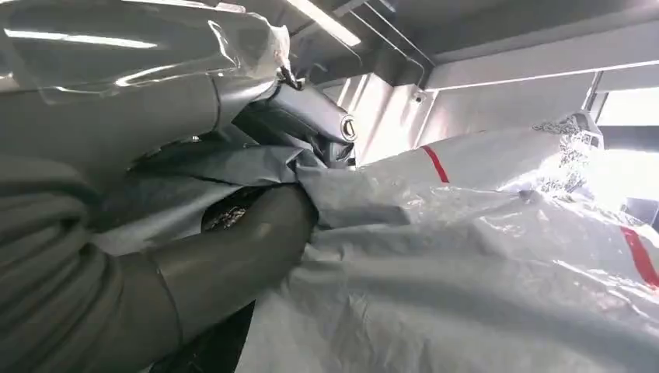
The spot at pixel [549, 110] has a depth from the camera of 10.3 ft.
